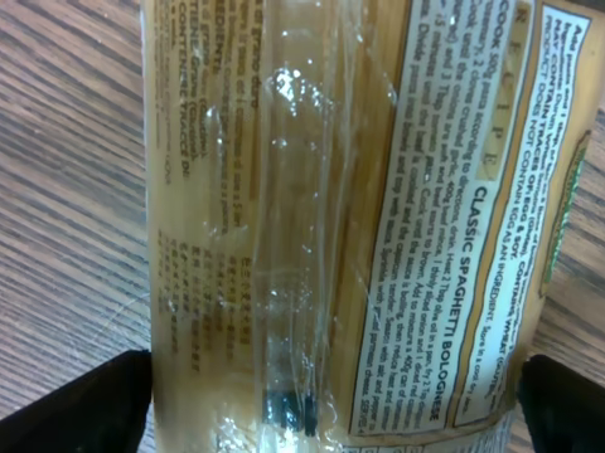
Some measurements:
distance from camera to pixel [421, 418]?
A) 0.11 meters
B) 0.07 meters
B

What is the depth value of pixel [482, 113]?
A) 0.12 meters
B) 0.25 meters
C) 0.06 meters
C

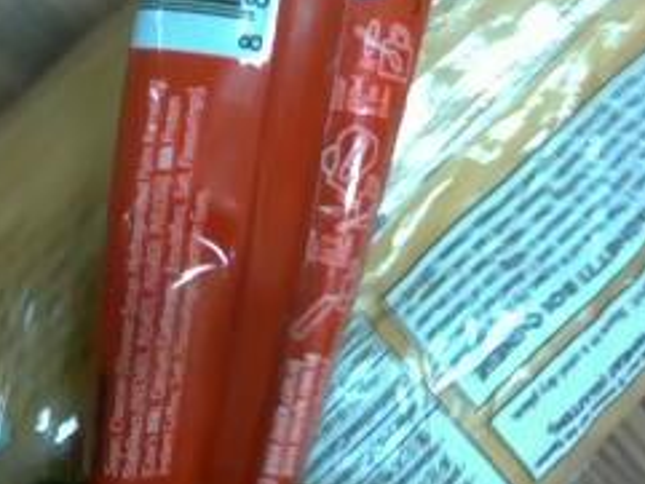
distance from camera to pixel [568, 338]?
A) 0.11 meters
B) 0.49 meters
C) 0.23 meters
A

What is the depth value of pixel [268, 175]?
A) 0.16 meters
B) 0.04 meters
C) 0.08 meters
C

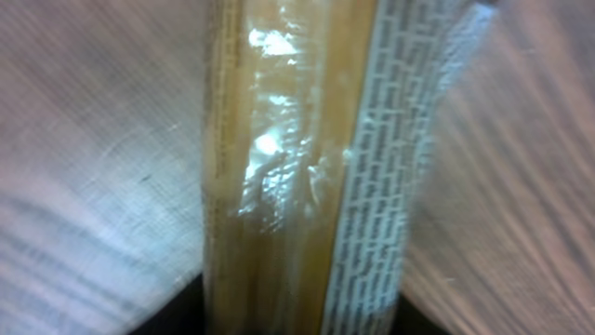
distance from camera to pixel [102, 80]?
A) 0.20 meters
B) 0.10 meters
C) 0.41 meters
B

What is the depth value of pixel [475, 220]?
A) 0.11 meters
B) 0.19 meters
A

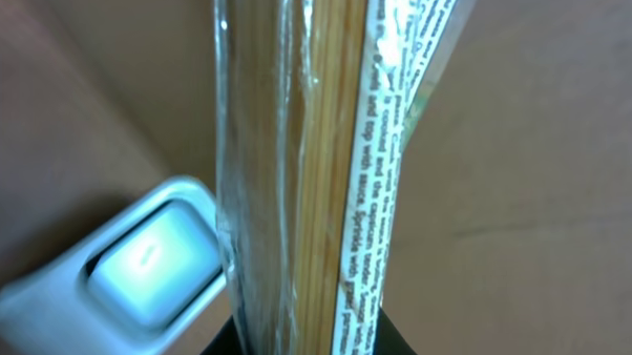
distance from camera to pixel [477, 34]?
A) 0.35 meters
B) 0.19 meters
B

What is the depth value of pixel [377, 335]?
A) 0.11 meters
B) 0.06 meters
B

